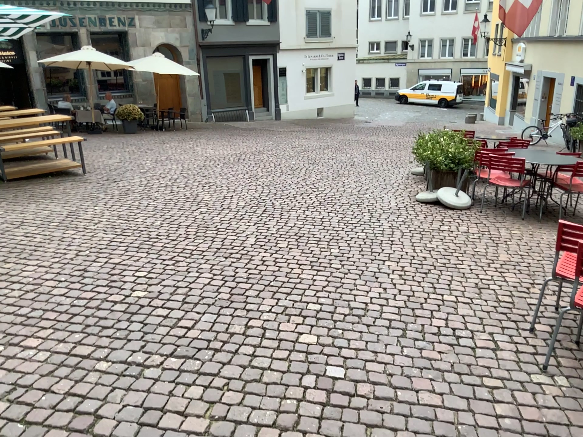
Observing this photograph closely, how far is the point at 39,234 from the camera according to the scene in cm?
492

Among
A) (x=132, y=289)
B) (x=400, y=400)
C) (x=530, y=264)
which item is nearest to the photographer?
(x=400, y=400)

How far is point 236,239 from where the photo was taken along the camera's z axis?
16.3 feet

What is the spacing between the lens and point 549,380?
8.32 ft

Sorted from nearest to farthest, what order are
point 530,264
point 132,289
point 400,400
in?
point 400,400 < point 132,289 < point 530,264

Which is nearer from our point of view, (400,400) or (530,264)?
(400,400)

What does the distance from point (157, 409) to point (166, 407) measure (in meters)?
0.04

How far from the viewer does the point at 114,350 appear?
8.99 ft

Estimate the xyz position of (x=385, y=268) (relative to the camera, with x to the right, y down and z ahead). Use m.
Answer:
(0.85, 0.43, 4.18)

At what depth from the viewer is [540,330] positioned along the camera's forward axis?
122 inches

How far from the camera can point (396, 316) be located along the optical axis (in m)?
3.25

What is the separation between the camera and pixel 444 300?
11.6ft

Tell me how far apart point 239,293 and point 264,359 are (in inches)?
36.8

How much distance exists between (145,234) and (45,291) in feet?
5.10

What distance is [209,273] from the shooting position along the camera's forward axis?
3.96 m

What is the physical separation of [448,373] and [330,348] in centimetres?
66

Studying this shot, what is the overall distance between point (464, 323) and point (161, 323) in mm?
1966

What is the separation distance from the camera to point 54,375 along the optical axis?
2494 mm

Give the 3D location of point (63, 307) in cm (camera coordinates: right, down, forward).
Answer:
(-151, 60, 327)

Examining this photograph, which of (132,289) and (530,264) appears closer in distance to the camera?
(132,289)

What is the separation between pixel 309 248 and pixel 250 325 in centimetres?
175

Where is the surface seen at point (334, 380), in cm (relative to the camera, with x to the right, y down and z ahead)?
(25, 84, 250)
